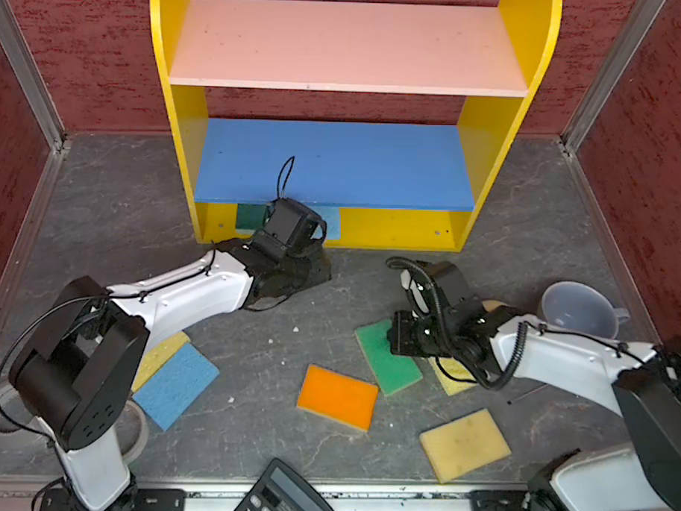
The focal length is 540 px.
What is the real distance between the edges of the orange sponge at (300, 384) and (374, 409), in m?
0.12
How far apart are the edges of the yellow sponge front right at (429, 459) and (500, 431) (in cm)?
11.7
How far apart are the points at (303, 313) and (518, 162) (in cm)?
61.1
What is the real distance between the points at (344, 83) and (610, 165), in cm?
73.1
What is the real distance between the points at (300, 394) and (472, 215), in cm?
42.4
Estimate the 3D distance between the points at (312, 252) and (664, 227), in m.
0.66
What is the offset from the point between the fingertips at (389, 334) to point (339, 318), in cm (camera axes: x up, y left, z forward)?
1.9, 8.3, 3.4
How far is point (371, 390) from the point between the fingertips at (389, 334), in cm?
10.1
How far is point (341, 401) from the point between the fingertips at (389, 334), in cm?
14.1
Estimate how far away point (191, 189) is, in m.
0.92
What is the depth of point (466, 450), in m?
0.80
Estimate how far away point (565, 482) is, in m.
0.63
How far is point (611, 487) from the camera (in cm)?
56.7
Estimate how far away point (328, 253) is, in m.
1.04
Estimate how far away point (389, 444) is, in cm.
82.3
